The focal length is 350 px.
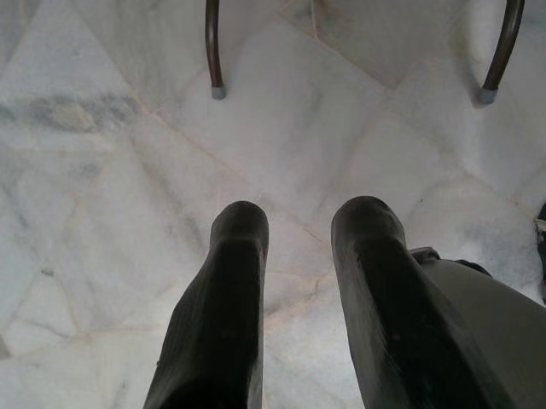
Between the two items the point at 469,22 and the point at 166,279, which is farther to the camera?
the point at 166,279

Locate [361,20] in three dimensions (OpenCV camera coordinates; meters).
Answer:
(0.124, -0.268, 0.506)

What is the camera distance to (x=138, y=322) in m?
0.61

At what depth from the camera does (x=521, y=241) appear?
0.49 metres

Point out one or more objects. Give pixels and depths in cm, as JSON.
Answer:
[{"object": "tiled floor", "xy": [112, 153], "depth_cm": 58.8}]

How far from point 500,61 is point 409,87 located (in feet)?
0.37

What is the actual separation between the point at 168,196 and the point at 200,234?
8.3cm

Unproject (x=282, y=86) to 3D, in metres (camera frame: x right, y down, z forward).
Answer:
(0.010, -0.179, 0.532)

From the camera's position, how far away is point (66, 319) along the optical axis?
24.49 inches

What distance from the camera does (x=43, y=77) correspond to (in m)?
0.59

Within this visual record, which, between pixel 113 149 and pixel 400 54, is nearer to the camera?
pixel 400 54

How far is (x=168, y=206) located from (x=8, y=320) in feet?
1.24

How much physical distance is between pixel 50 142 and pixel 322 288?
526 millimetres

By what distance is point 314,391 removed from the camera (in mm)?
562

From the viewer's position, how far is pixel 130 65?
0.57m

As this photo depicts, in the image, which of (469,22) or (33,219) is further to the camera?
(33,219)

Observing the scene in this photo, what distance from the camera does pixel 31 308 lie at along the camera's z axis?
62.9cm

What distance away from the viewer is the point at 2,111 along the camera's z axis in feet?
2.00
